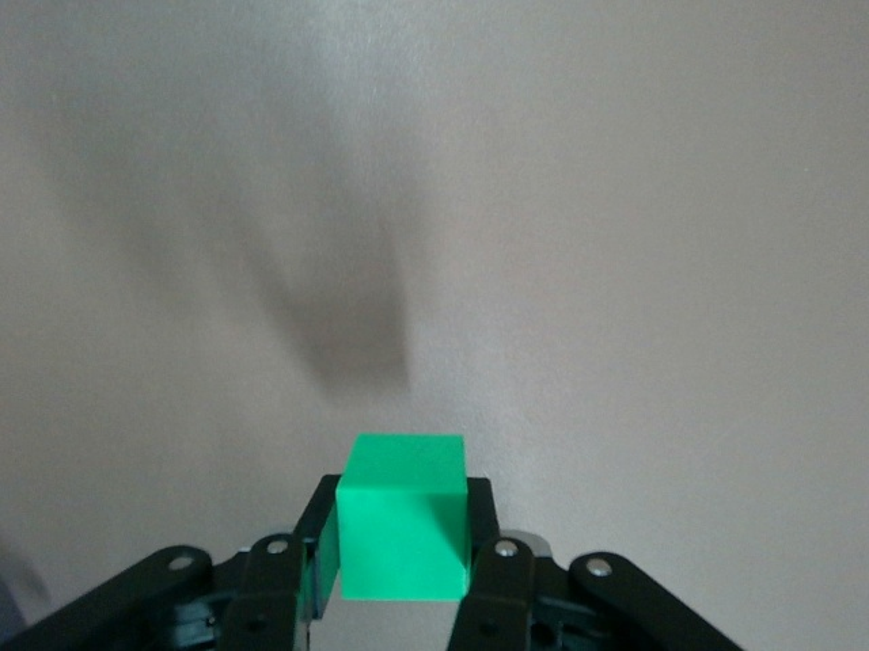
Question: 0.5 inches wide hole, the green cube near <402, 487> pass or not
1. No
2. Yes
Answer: 1.

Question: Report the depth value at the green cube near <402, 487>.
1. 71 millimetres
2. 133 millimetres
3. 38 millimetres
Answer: 2.

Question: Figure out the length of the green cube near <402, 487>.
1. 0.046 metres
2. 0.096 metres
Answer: 1.

